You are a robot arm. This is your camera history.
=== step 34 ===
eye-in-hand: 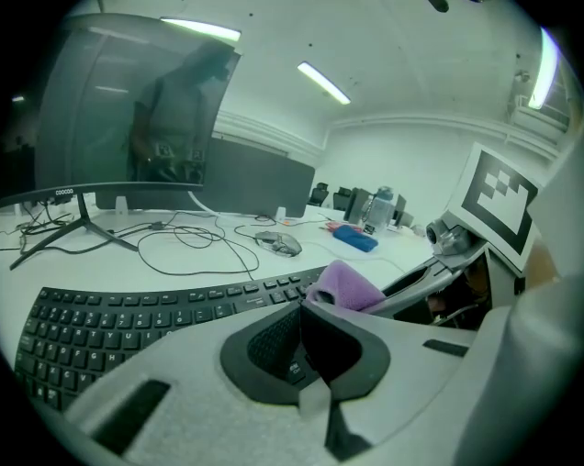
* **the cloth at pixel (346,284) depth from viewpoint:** 12.3 centimeters
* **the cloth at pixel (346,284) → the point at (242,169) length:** 46.0 centimeters
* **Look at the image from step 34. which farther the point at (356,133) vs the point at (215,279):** the point at (356,133)
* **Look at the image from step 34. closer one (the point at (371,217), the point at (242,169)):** the point at (242,169)
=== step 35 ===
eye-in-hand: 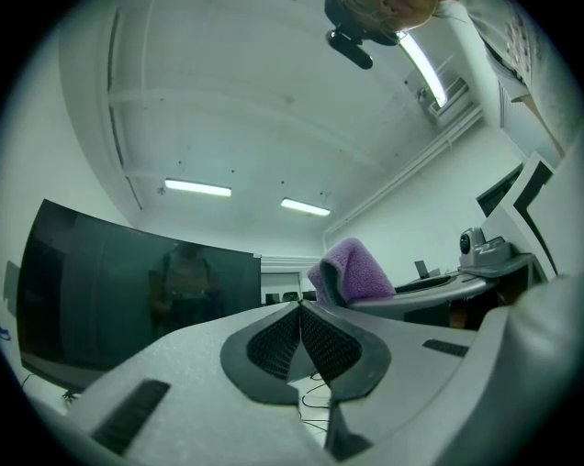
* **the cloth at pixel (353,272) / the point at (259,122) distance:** 260.2 centimeters
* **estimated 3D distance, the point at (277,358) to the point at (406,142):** 376.1 centimeters
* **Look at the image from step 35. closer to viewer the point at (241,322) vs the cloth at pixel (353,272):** the point at (241,322)
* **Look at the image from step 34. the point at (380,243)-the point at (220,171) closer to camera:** the point at (220,171)
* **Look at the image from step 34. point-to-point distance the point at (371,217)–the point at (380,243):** 16.6 centimeters
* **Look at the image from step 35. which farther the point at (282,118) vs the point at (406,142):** the point at (406,142)
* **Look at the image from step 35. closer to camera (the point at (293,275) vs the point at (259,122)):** the point at (259,122)
